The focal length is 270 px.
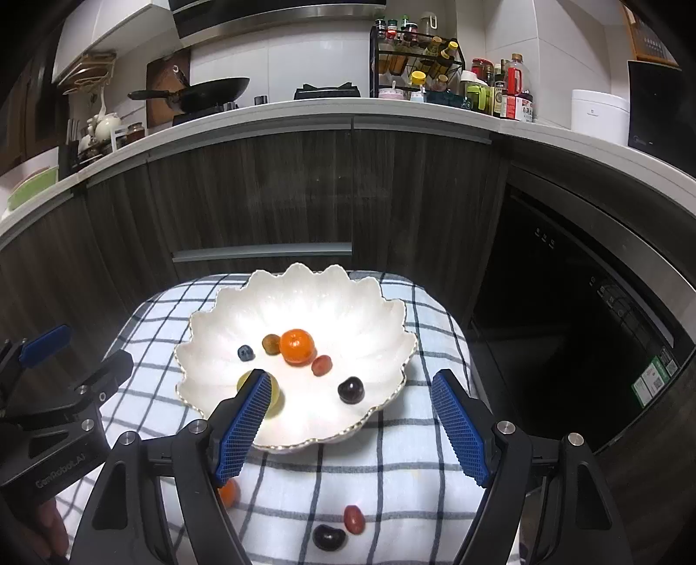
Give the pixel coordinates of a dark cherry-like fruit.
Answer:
[329, 537]

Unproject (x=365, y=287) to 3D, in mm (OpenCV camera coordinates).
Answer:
(20, -17, 375)

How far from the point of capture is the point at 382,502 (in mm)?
197

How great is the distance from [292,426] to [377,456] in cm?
9.6

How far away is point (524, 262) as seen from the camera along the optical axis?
1.749 ft

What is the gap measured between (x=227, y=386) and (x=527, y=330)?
24.46 inches

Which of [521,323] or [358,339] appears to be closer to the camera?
[358,339]

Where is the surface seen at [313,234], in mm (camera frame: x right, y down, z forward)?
(-102, -175, 712)

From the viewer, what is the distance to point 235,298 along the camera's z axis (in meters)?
0.37

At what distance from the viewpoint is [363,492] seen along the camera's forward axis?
20.8 cm

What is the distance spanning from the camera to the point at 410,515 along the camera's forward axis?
0.18 metres

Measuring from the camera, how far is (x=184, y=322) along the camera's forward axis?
1.304ft

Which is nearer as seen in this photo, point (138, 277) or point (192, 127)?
point (192, 127)

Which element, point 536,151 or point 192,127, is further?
point 192,127

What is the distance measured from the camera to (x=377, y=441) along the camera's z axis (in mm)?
253

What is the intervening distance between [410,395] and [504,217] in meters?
0.55

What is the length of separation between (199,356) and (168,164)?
603 mm

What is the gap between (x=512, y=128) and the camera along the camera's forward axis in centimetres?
44.4

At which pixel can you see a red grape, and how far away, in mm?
[353,519], 176 mm
